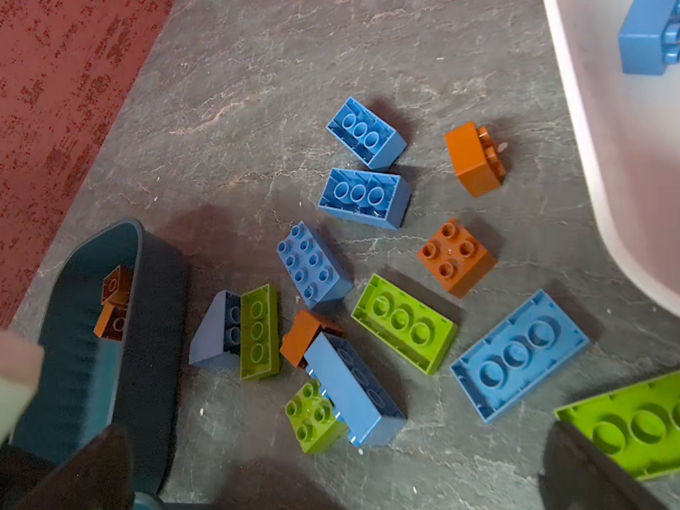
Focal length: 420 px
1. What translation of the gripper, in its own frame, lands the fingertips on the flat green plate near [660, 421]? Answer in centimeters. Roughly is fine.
Move the gripper 14 cm to the right, 6 cm down and 6 cm forward.
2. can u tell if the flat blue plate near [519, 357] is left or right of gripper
Pretty sure it's right.
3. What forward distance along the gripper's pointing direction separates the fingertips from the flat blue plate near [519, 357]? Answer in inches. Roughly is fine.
About 4 in.
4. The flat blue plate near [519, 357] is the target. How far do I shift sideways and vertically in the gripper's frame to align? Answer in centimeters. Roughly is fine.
The in-plane displacement from the gripper axis to the flat blue plate near [519, 357] amounts to 10 cm to the right and 8 cm down.
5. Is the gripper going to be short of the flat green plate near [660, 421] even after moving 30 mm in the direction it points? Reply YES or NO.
YES
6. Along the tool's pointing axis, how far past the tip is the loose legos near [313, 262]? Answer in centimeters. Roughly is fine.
It's 20 cm.
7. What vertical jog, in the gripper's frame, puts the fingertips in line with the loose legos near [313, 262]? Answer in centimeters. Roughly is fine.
In the tool frame, the vertical correction needed to align with the loose legos near [313, 262] is 8 cm down.
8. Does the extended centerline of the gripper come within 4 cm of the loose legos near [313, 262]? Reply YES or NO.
NO
